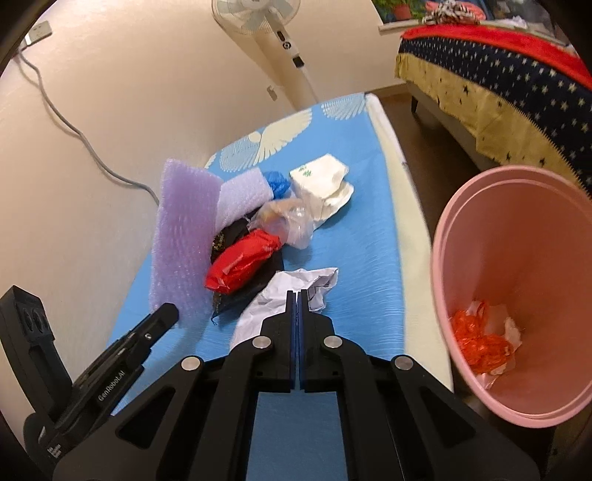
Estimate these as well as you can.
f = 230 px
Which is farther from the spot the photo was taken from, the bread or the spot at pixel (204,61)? Not visible.
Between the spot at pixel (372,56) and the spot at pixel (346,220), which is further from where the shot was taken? The spot at pixel (372,56).
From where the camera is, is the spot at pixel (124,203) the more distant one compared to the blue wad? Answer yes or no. Yes.
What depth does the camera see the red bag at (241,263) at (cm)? Approx. 18.1 centimeters.
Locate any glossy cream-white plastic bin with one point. Not in view.
